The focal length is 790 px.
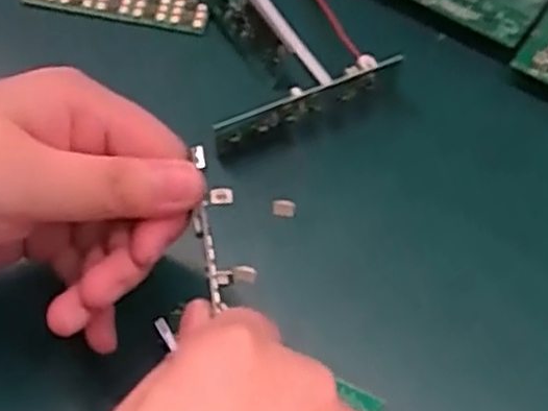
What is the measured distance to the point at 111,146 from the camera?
0.245m

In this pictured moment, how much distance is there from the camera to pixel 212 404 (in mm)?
193

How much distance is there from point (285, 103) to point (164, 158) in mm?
93

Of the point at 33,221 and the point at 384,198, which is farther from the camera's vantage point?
the point at 384,198

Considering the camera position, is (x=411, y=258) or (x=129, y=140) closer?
(x=129, y=140)

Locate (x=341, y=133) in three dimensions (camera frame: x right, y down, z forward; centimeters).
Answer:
(2.9, -3.1, 34.5)

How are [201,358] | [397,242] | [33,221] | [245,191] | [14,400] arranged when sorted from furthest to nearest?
1. [397,242]
2. [245,191]
3. [14,400]
4. [33,221]
5. [201,358]

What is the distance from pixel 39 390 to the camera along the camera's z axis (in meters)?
0.307

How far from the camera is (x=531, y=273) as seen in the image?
39.5 cm

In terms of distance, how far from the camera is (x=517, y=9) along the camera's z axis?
369 mm

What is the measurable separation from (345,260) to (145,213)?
0.156 metres

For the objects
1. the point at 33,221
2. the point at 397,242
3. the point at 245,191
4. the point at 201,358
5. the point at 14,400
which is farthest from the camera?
the point at 397,242

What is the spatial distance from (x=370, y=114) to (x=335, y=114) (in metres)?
0.017

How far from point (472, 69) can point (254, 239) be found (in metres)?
0.122

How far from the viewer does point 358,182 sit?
358mm

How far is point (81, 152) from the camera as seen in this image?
0.791 ft

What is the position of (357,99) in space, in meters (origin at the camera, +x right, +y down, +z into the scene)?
(0.035, -0.044, 0.341)

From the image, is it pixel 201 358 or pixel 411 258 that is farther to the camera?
pixel 411 258

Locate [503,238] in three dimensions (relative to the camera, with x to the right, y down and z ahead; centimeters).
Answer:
(11.2, 1.6, 38.7)

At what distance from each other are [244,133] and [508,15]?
0.137m

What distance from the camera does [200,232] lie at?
0.248 meters

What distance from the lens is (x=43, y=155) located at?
0.234 metres

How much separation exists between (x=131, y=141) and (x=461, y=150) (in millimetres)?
175
